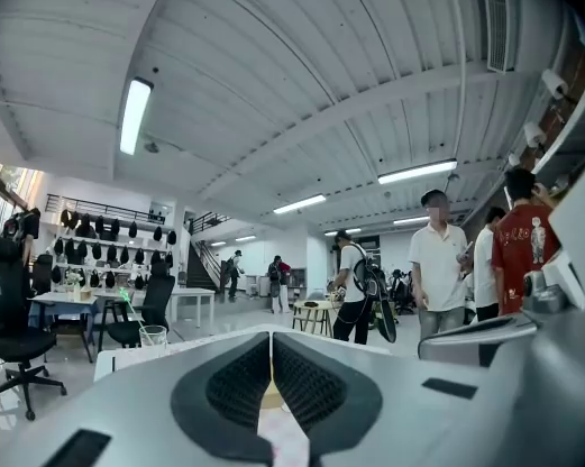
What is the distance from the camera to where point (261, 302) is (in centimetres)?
498.3

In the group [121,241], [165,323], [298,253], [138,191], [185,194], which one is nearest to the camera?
[165,323]

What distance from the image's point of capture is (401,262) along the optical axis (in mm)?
5105

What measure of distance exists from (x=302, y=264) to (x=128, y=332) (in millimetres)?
4283

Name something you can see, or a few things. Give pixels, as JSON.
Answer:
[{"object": "clear glass cup", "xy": [151, 337]}]

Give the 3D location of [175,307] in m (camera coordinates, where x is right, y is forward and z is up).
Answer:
(-2.356, 2.763, -1.478)

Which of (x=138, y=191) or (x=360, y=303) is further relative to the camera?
(x=138, y=191)

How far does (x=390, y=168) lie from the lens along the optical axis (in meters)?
2.968

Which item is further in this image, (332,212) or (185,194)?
(332,212)

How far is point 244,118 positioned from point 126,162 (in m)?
2.362

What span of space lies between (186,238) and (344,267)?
15.567 feet

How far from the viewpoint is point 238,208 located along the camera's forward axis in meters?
4.613

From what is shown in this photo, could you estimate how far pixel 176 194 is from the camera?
3280 millimetres

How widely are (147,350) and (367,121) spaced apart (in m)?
2.833

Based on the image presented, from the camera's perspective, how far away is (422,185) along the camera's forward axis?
3435 millimetres

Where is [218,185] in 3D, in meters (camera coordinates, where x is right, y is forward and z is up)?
(-1.463, 3.166, 0.985)

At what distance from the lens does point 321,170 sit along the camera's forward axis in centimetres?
311.6

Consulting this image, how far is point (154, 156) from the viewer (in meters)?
2.222
